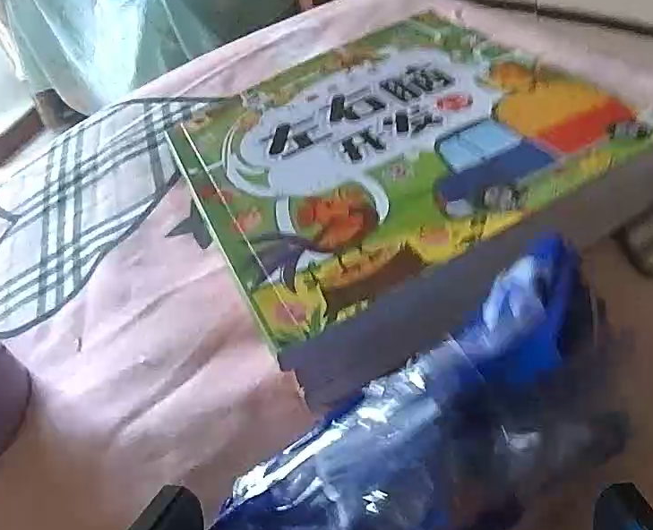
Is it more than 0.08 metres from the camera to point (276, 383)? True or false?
True.
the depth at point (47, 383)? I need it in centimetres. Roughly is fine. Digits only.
21
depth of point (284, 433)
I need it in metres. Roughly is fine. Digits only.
0.16
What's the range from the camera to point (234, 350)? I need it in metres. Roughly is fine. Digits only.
0.19
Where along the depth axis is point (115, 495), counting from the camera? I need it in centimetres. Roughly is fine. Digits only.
16
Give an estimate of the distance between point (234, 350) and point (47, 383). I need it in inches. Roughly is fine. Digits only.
4
